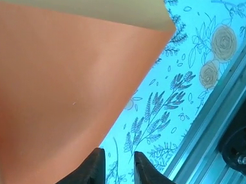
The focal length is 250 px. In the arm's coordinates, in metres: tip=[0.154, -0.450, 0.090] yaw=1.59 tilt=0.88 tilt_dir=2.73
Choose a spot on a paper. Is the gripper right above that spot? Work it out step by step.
Paper: pixel (42, 84)
Where the gripper would land: (78, 137)
Error right in the image ~ -0.041 m
Error up in the image ~ 0.041 m
Image right, in the arm's axes = (cos(yaw), sin(yaw)) = (cos(1.59), sin(1.59)) = (-0.019, 1.000)
Image up, in the arm's axes = (-sin(yaw), cos(yaw)) = (-1.000, -0.019)
Move = error right * image right + error up * image up = -0.041 * (-0.019, 1.000) + 0.041 * (-1.000, -0.019) = (-0.040, -0.042) m
Target = tip + move = (0.154, -0.450) + (-0.040, -0.042) = (0.114, -0.492) m
Length of the move = sqrt((-0.040)**2 + (-0.042)**2) = 0.058 m
Lined up (within 0.02 m)? 0.058 >= 0.02, so no
